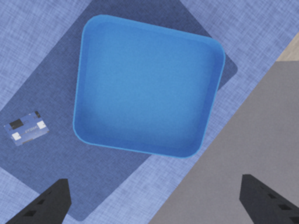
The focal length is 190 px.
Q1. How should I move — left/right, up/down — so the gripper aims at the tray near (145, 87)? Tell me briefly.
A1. Just 8 millimeters left and 6 millimeters up.

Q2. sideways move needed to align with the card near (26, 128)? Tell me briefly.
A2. Roughly 275 millimeters left.

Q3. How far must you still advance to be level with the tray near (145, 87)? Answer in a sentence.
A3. The tray near (145, 87) is 326 millimeters ahead.

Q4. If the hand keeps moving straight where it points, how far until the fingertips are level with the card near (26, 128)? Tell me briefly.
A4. Still 315 millimeters.

